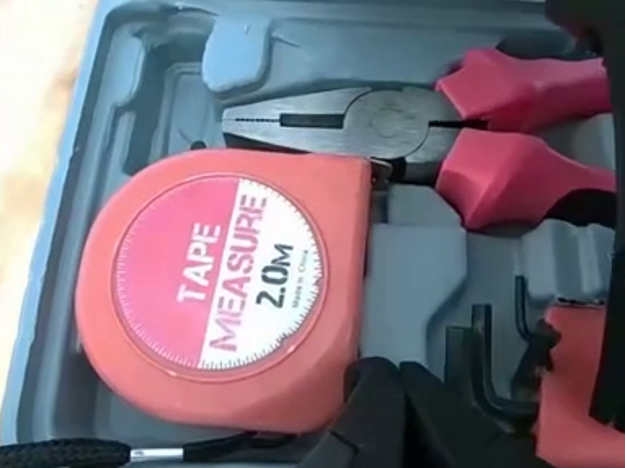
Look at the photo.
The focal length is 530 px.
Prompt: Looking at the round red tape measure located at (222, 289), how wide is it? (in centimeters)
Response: approximately 6.1cm

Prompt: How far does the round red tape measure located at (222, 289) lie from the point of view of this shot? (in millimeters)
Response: approximately 113mm

